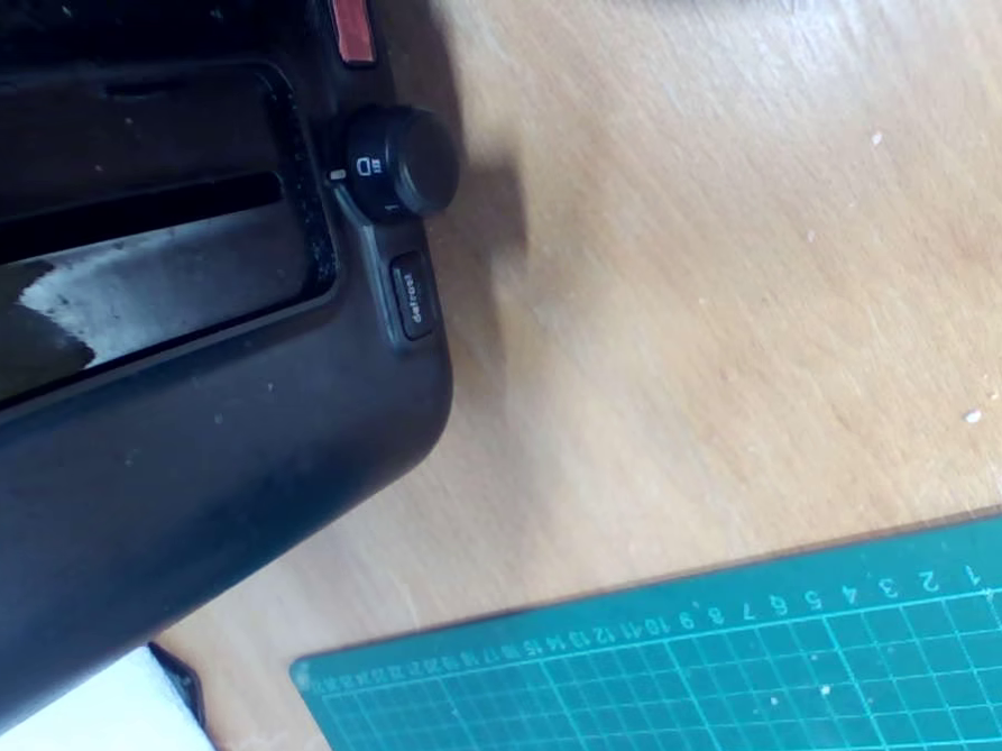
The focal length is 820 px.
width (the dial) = 3.8 cm
